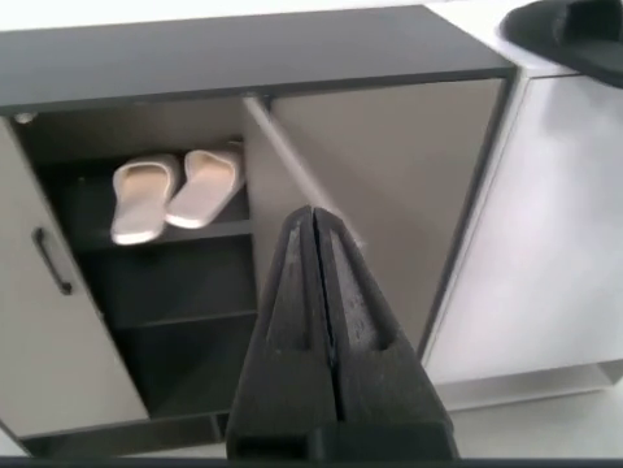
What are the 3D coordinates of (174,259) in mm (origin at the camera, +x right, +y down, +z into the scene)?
(-253, 47, 765)

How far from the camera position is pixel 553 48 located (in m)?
0.413

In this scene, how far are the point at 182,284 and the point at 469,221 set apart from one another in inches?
18.65

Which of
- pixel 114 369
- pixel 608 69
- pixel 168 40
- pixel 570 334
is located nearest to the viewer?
pixel 608 69

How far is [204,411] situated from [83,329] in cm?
29.8

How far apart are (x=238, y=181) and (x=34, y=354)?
14.15 inches

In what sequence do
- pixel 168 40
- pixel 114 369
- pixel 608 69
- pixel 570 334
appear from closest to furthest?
pixel 608 69 → pixel 168 40 → pixel 114 369 → pixel 570 334

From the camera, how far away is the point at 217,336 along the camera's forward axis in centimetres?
83.4

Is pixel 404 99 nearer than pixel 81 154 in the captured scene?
Yes

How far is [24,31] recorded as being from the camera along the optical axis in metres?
0.486

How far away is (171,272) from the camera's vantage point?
0.745m

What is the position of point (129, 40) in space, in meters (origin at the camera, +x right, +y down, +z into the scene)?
(-0.201, -0.213, 0.456)

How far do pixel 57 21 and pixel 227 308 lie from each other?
1.521 ft

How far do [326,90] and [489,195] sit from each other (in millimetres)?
243

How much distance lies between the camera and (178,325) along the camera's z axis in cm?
85.0

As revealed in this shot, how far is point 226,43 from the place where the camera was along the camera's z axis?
0.449m

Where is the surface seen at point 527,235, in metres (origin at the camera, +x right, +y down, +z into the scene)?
(0.278, 0.003, 0.571)

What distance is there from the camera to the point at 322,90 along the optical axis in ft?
1.249

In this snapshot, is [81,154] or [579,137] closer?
[579,137]

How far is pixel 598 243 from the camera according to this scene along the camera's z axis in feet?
2.026

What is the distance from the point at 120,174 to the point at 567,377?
992 mm

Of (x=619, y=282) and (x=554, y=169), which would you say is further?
(x=619, y=282)

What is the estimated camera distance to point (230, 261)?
0.751 meters
